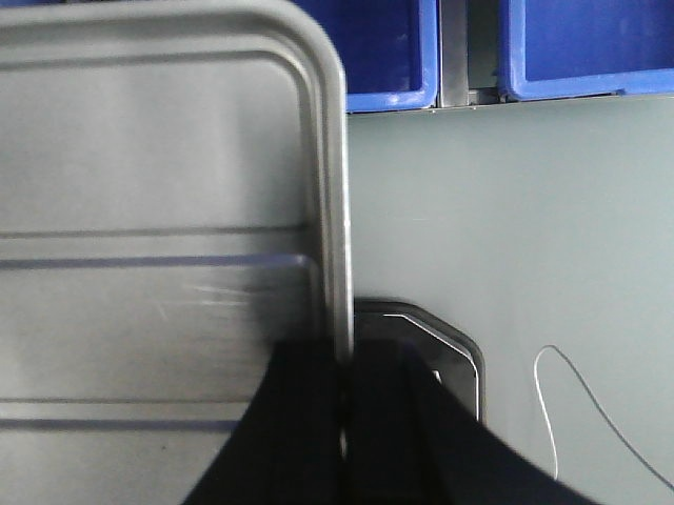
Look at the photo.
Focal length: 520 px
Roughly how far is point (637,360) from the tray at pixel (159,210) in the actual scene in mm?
~1063 mm
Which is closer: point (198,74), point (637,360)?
Point (198,74)
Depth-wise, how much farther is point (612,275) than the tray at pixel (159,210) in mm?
~829 mm
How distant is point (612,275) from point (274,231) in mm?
~980 mm
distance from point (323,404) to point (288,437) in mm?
~10 mm
